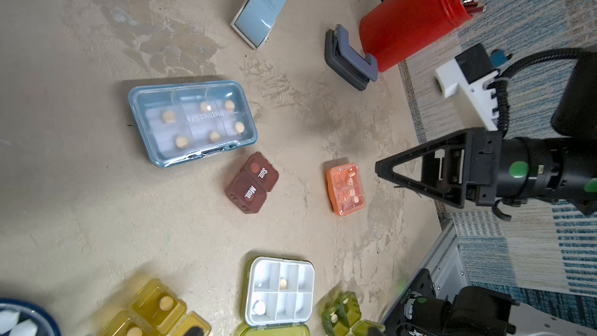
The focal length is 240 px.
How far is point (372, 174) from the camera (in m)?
0.443
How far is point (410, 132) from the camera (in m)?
0.556
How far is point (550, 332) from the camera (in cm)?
31.9
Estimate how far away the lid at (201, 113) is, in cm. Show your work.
Physical size ≈ 11.2 cm
Edges: (139, 130), (247, 101)
Apparent size = √((247 - 139)² + (130 - 101)²) = 112 px
Depth = focal length × physical size / apparent size = 240 × 11.2 / 112 = 24.0 cm
